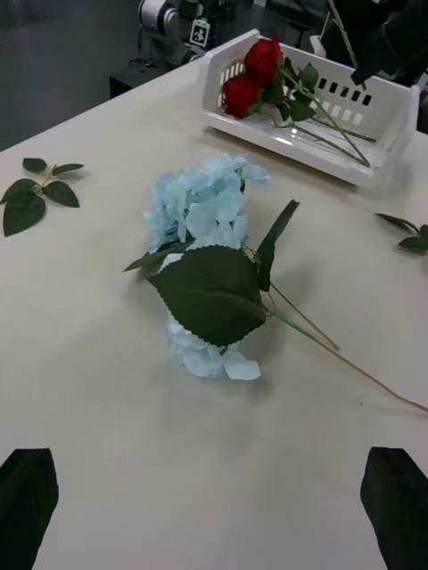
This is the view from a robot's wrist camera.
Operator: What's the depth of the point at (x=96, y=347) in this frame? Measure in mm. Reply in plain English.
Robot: The point at (x=96, y=347) sits about 341 millimetres away.
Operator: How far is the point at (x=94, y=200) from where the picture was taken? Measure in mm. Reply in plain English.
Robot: Roughly 477 millimetres from the viewpoint.
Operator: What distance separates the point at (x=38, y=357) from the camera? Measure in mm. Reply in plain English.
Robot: It's roughly 324 millimetres from the lens.
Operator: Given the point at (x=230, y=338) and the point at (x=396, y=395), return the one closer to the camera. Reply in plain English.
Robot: The point at (x=230, y=338) is nearer.
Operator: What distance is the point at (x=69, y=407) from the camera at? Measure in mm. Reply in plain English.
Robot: About 301 millimetres.
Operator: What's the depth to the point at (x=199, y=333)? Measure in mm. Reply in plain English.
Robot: 281 millimetres, roughly.
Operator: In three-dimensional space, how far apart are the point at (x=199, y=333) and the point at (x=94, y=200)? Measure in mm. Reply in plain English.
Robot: My estimate is 292 millimetres.
